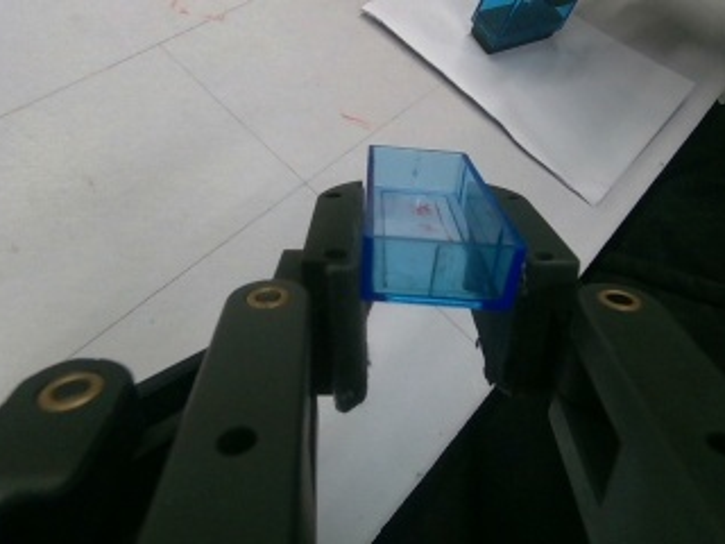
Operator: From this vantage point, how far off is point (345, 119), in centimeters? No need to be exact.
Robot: 22 cm
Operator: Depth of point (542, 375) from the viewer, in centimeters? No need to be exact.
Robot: 9 cm
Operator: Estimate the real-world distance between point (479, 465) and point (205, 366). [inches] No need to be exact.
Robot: 5 in
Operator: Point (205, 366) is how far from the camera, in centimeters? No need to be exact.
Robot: 7 cm
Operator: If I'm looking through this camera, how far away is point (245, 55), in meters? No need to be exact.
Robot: 0.22 m
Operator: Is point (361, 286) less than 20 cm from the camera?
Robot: yes
